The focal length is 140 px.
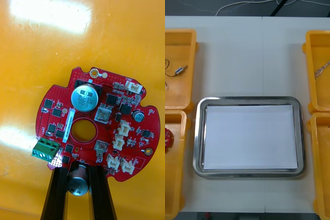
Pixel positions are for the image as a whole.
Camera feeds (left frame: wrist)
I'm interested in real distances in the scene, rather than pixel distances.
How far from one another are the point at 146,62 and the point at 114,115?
0.142 feet

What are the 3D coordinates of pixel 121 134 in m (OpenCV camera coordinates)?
(0.031, 0.020, 0.098)

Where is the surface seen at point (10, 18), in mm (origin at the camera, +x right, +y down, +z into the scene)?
(-46, -59, 89)

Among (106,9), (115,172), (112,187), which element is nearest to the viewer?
(106,9)

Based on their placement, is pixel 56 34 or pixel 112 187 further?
pixel 112 187

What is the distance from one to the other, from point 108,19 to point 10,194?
0.581ft

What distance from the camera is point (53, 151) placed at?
0.096 m

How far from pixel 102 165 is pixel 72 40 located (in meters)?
0.096

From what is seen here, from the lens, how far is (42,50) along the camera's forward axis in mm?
95

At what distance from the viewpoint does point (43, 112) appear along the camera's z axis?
10.0cm

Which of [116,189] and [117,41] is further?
[116,189]

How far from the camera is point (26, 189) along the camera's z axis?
0.132 m

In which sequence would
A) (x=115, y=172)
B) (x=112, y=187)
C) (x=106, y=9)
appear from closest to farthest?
(x=106, y=9) < (x=115, y=172) < (x=112, y=187)

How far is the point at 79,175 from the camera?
93 mm

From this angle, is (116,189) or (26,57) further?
(116,189)

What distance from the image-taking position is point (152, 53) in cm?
9.2

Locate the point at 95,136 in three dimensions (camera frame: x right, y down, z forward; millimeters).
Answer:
(12, 23, 102)

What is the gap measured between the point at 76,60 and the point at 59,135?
2.26 inches

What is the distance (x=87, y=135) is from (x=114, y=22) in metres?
0.081

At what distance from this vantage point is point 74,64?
0.097 meters

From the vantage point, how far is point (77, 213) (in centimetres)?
13.9

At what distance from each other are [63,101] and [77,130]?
0.081 feet

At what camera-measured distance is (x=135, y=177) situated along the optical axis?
0.124 m
